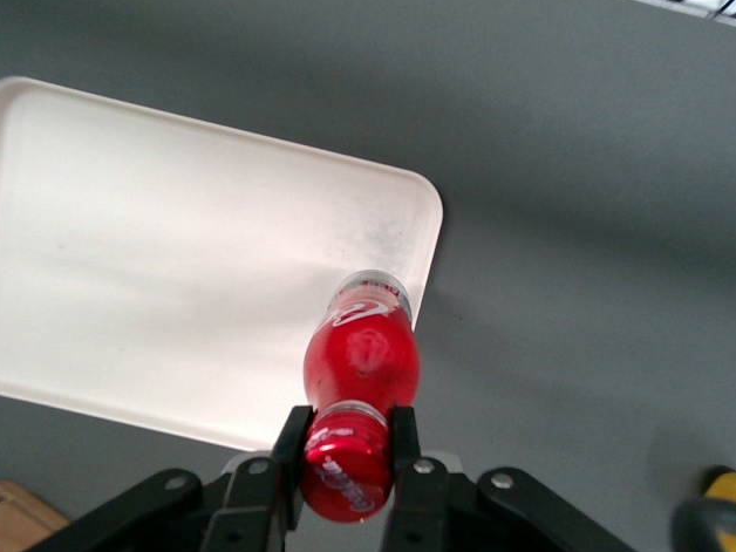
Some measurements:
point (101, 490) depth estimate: 41.8 cm
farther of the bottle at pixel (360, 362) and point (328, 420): the bottle at pixel (360, 362)
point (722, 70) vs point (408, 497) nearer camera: point (408, 497)
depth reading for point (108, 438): 41.2 cm
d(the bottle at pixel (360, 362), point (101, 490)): 38.6 cm
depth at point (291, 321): 39.5 cm
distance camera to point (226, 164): 37.8 cm
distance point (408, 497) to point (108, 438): 41.3 cm
